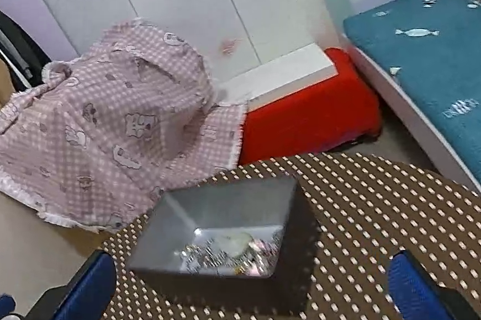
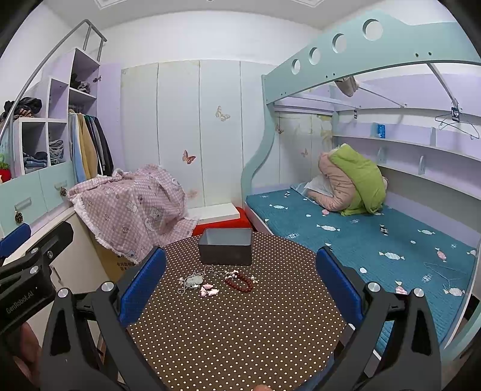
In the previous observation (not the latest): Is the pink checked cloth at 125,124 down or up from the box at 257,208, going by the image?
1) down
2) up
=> 2)
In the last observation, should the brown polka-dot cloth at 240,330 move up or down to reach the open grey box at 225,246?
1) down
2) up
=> 2)
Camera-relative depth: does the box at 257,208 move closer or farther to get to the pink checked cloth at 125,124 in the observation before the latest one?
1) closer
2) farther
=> 2)
